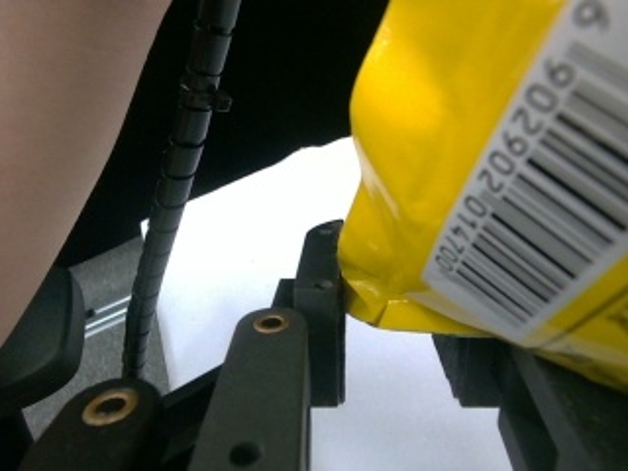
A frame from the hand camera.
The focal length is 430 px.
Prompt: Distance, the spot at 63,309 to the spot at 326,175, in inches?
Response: Roughly 7.7 in.

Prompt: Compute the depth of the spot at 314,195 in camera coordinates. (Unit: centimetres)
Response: I'd say 32.4 cm.

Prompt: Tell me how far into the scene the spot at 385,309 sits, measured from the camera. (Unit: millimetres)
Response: 79 mm, roughly.

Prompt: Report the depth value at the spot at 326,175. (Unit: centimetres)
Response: Depth: 33.7 cm.

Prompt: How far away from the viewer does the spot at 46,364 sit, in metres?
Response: 0.196 m or so.

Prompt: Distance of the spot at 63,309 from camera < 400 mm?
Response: yes

